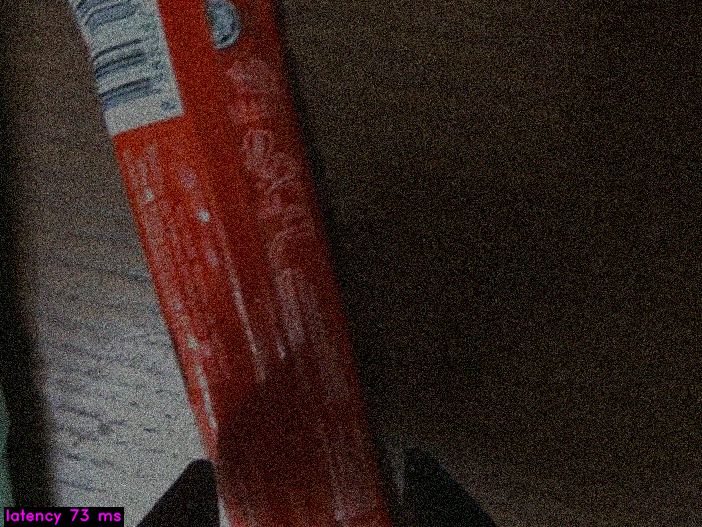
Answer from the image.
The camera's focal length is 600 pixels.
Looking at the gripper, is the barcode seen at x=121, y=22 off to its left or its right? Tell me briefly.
Left, no doubt.
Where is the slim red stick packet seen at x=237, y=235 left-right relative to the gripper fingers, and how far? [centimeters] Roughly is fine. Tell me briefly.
Estimate: 1 cm left.
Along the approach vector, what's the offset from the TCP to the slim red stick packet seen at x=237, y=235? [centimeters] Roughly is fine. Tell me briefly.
The slim red stick packet seen at x=237, y=235: 2 cm.
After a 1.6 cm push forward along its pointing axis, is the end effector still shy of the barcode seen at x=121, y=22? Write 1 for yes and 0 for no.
1
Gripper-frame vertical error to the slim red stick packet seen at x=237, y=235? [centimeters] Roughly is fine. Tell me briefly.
About 4 cm up.
